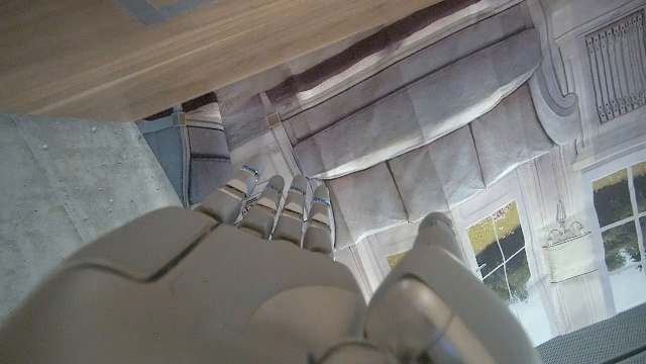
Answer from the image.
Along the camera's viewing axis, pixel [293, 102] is 489 millimetres out.
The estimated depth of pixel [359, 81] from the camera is 494 millimetres.
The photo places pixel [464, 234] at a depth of 538 millimetres.
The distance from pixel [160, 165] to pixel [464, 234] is 709 millimetres.
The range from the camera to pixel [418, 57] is 478 millimetres.
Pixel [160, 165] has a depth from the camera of 488 millimetres.
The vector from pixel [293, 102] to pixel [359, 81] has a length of 153 millimetres.
